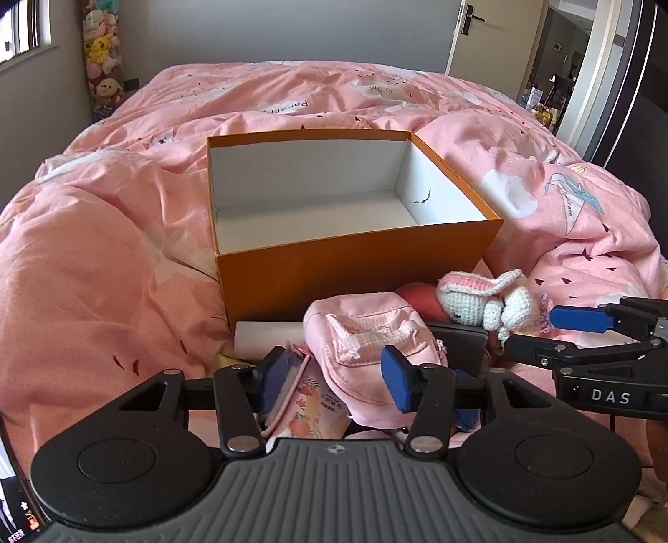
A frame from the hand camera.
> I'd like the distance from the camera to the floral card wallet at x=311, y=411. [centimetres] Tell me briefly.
21.5 cm from the camera.
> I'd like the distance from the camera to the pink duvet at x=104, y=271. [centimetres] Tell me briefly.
23.8 cm from the camera.
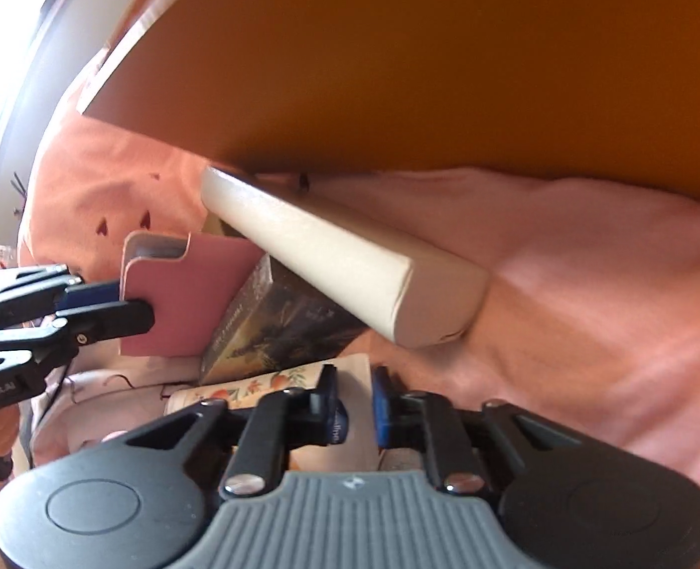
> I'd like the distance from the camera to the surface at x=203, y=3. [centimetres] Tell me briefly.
6.2 cm from the camera.
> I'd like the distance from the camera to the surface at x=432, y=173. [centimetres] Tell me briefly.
14.8 cm from the camera.
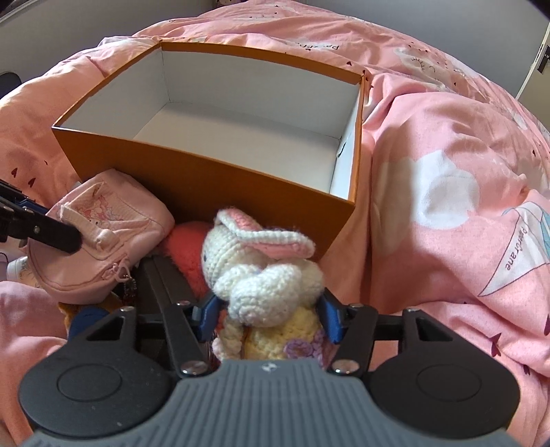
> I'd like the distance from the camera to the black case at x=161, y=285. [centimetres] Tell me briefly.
16.7 cm from the camera.
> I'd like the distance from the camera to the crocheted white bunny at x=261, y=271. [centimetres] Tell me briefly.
12.2 cm from the camera.
